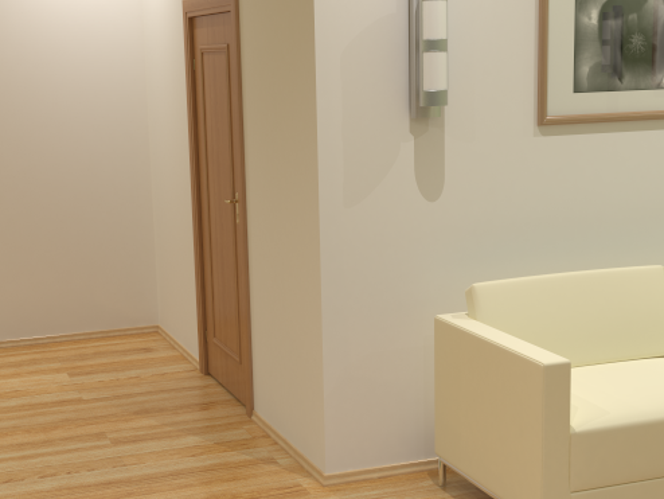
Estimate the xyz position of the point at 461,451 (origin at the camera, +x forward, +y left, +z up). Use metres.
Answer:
(4.78, -0.52, -0.81)

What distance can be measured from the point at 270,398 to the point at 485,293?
1.39 metres

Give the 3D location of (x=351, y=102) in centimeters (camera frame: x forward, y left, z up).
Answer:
(487, -8, 59)

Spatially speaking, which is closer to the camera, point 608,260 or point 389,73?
point 389,73

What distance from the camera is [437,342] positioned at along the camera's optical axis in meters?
4.91

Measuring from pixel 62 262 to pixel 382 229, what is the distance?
3.37m

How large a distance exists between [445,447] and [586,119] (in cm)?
155

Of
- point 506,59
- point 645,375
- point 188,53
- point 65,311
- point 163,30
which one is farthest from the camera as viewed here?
point 65,311

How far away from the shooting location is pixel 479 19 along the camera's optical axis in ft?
16.5

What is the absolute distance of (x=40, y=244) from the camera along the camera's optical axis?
7.66 m

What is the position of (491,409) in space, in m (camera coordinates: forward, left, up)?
(4.51, -0.60, -0.61)

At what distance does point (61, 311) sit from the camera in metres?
7.77

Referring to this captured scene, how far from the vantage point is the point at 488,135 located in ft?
16.8

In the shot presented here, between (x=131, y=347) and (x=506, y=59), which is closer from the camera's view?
(x=506, y=59)

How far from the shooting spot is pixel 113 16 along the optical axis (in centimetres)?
763

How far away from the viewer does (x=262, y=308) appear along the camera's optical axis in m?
5.73

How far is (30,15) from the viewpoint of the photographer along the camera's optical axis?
7442mm

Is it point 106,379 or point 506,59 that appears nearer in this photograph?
point 506,59

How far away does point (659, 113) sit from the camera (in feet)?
17.6

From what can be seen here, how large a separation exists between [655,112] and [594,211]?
514 millimetres

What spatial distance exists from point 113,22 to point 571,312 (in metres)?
3.98

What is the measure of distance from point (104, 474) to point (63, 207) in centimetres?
282

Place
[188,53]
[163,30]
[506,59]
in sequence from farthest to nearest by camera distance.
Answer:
[163,30], [188,53], [506,59]
